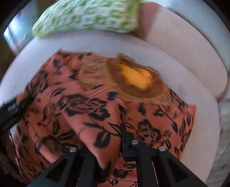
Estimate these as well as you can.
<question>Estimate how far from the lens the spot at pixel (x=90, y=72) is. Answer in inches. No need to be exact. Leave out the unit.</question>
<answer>6</answer>
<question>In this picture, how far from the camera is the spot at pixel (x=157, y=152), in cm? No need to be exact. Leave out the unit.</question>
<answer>6</answer>
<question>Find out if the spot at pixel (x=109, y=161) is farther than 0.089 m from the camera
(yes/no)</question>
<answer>No</answer>
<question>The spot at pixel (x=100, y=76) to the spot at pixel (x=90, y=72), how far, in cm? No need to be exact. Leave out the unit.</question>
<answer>2</answer>
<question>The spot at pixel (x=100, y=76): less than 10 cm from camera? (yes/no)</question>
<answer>No</answer>
